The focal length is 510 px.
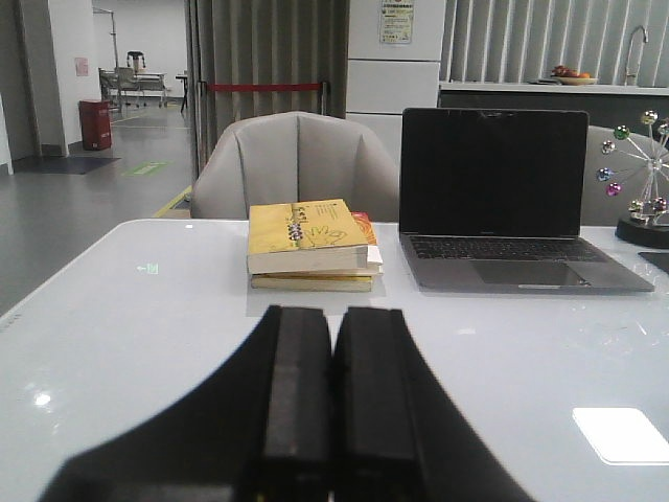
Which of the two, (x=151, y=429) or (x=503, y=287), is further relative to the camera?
(x=503, y=287)

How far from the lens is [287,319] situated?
4.30 inches

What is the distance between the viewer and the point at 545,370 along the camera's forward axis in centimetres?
48.9

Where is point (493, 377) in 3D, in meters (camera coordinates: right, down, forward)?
(0.146, 0.138, 0.476)

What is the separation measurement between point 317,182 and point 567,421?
87.7 cm

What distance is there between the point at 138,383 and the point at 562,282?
0.52 m

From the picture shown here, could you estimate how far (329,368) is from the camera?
0.10 metres

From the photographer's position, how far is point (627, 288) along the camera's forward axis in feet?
2.17

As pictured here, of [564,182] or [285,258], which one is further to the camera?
[564,182]

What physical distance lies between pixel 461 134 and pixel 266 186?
52.1 centimetres

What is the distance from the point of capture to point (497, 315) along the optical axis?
0.60 meters

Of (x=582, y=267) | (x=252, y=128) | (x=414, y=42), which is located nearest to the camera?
(x=582, y=267)

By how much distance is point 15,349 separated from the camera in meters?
0.51

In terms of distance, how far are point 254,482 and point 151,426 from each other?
16mm

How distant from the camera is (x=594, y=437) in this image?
400 mm

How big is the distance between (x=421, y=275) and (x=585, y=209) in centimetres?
53.5

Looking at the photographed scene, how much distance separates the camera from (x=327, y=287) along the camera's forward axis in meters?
0.65

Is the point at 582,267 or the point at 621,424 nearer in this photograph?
the point at 621,424

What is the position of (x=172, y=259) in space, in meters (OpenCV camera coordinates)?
(-0.236, 0.047, 0.748)

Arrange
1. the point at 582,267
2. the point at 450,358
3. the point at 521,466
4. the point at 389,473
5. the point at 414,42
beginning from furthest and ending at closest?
the point at 414,42
the point at 582,267
the point at 450,358
the point at 521,466
the point at 389,473

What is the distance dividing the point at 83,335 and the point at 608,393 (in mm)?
514

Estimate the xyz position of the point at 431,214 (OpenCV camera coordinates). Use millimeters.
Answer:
(159, -21, 850)

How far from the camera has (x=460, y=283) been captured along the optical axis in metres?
0.66
